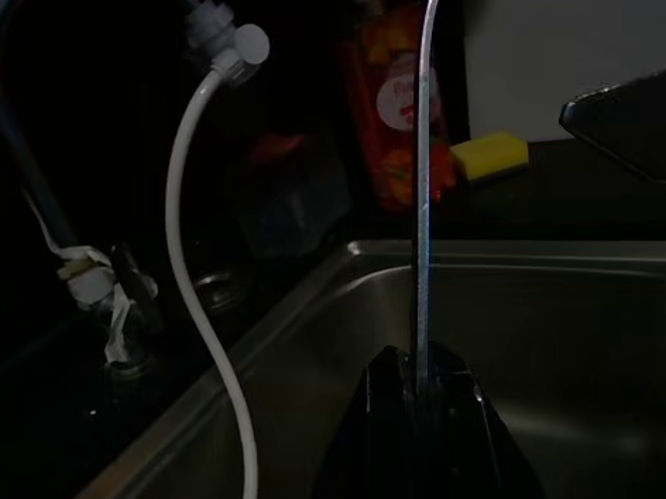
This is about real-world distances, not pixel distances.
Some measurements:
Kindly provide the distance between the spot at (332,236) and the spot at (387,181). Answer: 8.4cm.
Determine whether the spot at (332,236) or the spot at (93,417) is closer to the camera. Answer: The spot at (93,417).
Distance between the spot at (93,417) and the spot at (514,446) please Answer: 42.1cm.
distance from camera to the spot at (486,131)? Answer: 73.1cm.
